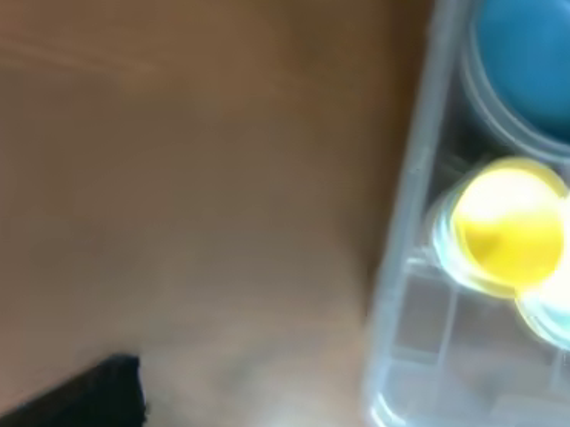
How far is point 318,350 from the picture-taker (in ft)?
1.331

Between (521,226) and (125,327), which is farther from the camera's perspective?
(125,327)

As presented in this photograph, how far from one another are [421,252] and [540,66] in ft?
0.596

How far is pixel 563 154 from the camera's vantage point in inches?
12.64

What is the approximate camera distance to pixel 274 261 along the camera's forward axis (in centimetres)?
40.8

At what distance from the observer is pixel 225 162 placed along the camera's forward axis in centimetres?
41.0

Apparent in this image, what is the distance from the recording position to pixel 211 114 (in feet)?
1.348

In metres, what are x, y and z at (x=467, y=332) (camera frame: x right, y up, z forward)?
(0.154, -0.101, 0.404)

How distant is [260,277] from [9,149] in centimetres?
21.0

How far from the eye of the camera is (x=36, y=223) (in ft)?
1.343

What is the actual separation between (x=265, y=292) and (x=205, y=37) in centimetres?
21.0

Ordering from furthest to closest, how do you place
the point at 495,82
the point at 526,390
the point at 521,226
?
1. the point at 526,390
2. the point at 495,82
3. the point at 521,226

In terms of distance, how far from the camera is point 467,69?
0.341 metres

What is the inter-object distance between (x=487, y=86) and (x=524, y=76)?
0.258ft

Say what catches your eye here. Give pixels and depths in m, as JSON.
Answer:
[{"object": "container", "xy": [404, 244], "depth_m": 0.406}]

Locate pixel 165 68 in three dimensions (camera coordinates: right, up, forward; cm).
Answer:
(-9.2, 11.5, 41.2)

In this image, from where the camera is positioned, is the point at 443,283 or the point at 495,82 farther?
the point at 443,283

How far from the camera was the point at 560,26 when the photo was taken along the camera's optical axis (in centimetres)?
37.3
